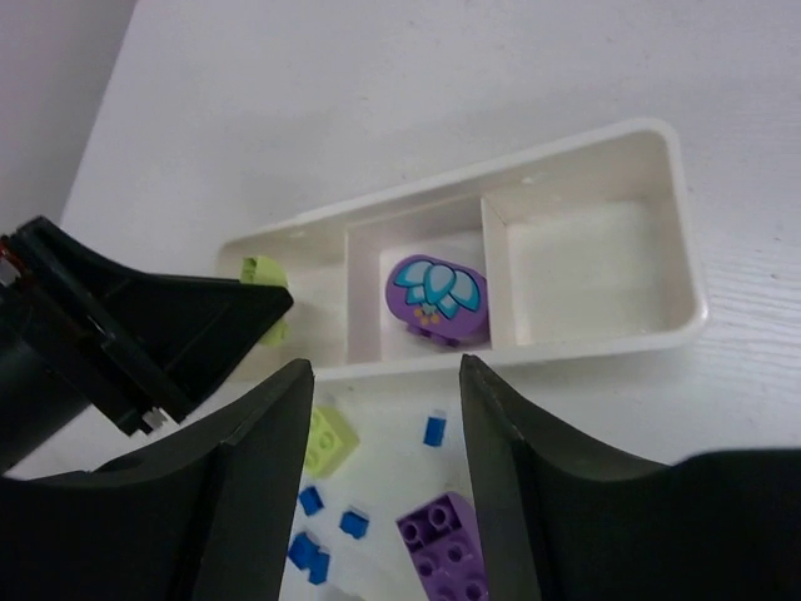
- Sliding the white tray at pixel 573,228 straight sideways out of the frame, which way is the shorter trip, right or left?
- Right.
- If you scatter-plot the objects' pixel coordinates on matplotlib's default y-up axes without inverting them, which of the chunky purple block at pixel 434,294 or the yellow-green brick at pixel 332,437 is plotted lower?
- The chunky purple block.
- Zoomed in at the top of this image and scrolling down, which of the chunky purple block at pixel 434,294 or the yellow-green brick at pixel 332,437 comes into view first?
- The chunky purple block.
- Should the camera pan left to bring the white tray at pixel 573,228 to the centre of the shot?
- No.
